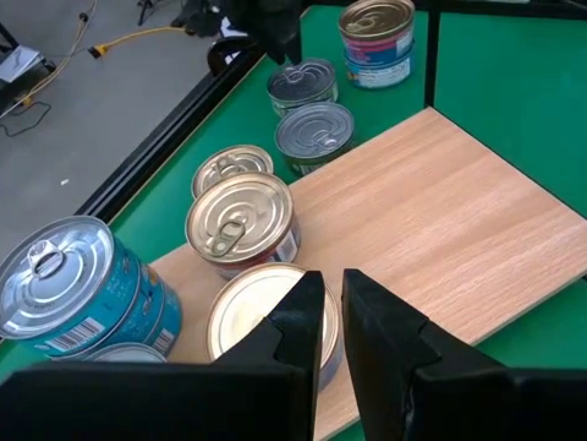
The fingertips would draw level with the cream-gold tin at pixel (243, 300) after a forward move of 12.7 cm.
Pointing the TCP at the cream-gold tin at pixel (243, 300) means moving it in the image down.
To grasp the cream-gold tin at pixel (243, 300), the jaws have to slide left.
